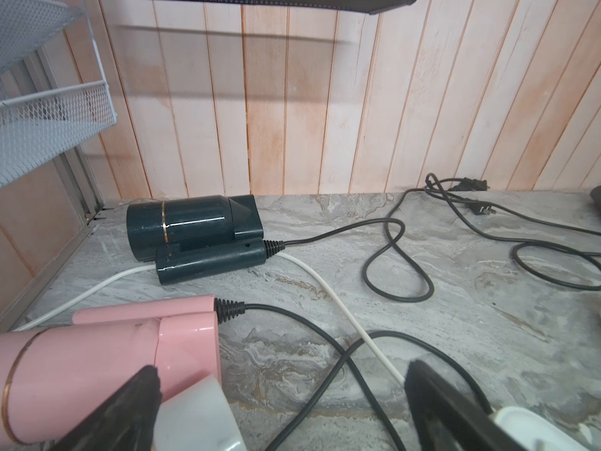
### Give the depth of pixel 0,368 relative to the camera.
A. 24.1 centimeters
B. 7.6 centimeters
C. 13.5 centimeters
C

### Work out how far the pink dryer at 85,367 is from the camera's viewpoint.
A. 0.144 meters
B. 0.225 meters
A

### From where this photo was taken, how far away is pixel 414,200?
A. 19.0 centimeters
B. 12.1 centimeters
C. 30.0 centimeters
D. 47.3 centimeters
D

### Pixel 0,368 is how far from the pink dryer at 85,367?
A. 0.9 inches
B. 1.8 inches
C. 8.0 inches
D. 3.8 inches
B

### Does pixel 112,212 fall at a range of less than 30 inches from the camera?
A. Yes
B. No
A

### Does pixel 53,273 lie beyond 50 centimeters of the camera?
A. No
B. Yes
A

